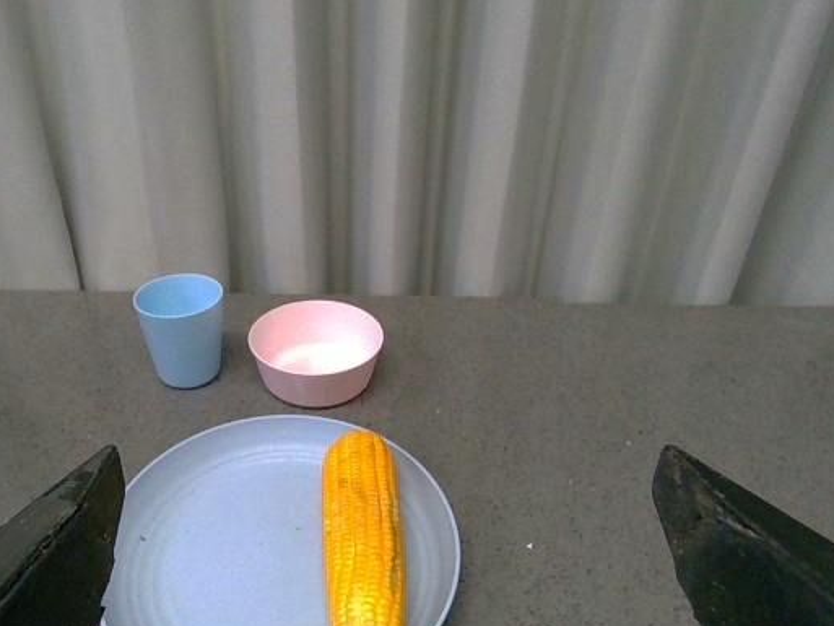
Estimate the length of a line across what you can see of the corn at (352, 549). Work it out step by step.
Real span ~ 4.6 cm
Endpoints: (323, 552), (403, 546)
Span in pixels = sqrt((403 - 323)**2 + (552 - 546)**2) = 80 px
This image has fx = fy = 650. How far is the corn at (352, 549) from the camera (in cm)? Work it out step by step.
Distance = focal length * real span / span in pixels = 650 * 4.6 / 80 = 37.4 cm
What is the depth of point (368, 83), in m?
0.638
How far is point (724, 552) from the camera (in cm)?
8.4
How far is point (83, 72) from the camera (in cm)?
62.2
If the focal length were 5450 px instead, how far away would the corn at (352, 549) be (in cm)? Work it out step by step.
Distance = focal length * real span / span in pixels = 5450 * 4.6 / 80 = 313.4 cm
